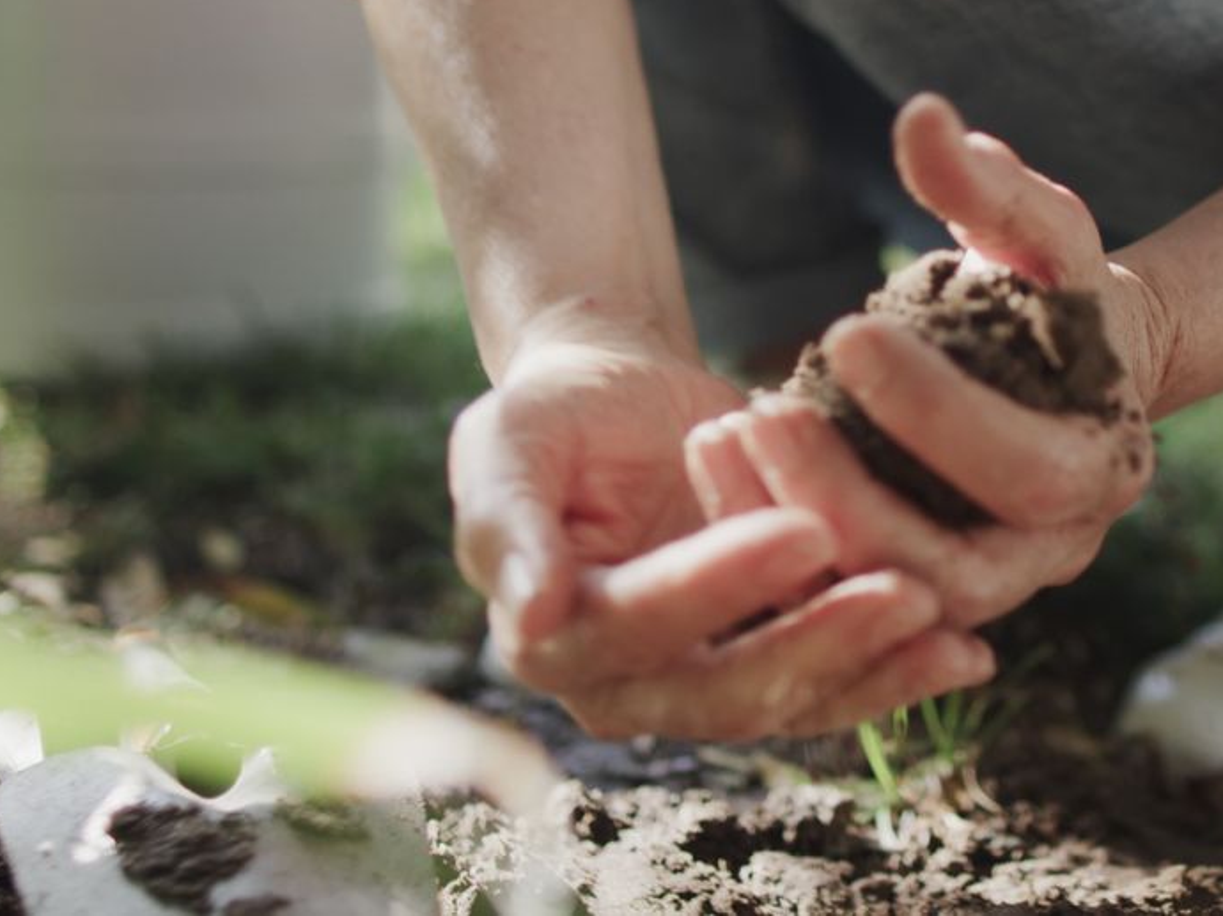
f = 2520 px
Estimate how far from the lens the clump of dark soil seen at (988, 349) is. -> 27.9 inches
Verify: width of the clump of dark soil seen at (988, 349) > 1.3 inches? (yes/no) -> Yes
